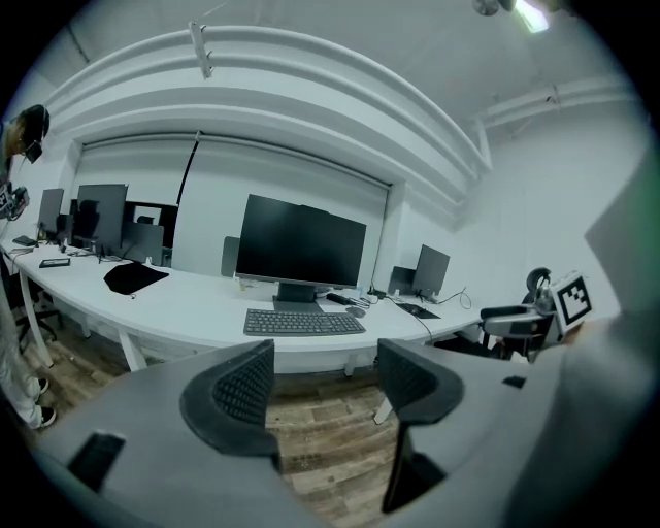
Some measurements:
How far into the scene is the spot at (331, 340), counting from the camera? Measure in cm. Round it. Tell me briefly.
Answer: Somewhere near 47 centimeters.
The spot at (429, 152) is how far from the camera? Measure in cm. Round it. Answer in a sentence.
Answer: I'd estimate 121 centimeters.
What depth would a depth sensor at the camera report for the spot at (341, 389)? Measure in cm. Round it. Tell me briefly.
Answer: About 105 centimeters from the camera.
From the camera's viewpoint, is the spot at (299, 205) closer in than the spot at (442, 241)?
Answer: yes
